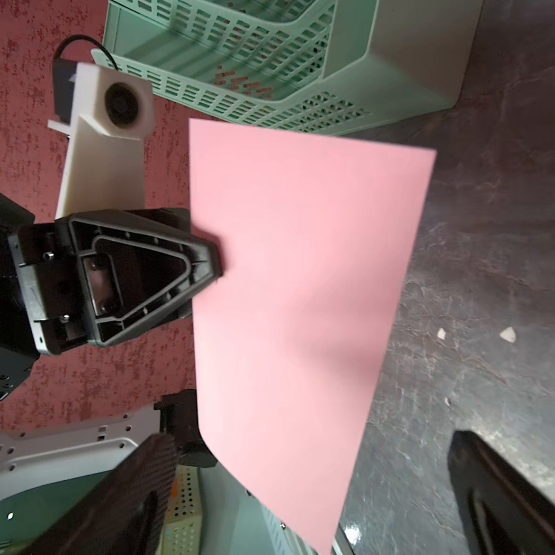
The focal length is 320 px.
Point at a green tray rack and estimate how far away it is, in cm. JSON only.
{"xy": [308, 62], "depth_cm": 41.4}
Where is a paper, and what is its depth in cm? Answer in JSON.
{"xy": [308, 204], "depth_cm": 11.2}
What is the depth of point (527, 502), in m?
0.067
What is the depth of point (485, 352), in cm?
20.6
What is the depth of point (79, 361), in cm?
66.3
